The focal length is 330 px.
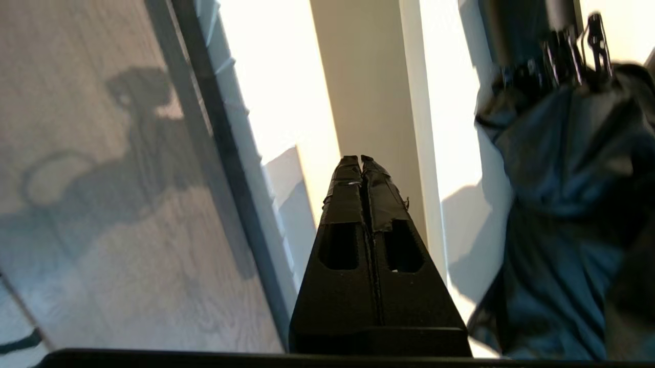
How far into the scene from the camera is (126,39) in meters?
0.467

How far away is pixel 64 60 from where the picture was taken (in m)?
0.449

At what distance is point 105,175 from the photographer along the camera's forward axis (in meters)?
0.499

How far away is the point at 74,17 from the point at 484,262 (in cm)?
57.1

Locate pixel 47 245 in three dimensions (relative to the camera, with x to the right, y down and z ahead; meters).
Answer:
(-0.423, 0.092, 0.492)

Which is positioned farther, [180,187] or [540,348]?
[180,187]

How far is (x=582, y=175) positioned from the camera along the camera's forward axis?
6.46 inches

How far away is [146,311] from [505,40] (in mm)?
643

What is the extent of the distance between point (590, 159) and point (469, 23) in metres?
0.093

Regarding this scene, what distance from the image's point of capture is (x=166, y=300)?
0.576m

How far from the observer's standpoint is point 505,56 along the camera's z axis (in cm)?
17.1

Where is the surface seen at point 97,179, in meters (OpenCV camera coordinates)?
(-0.351, -0.008, 0.496)

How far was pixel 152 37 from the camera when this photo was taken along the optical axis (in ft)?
1.566

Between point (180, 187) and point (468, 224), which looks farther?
point (180, 187)

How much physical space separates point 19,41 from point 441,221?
1.846 feet

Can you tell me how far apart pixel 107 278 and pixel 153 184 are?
17.3 cm

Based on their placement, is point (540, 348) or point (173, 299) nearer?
point (540, 348)

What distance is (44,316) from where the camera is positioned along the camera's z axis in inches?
20.12

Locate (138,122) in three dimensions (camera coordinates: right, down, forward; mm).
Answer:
(-290, -94, 498)

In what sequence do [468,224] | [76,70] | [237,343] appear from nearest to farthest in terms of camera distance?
1. [468,224]
2. [76,70]
3. [237,343]

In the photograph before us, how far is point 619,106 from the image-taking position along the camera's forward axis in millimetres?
148

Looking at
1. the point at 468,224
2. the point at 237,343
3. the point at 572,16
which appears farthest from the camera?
the point at 237,343

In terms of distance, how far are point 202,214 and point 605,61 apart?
21.54 inches
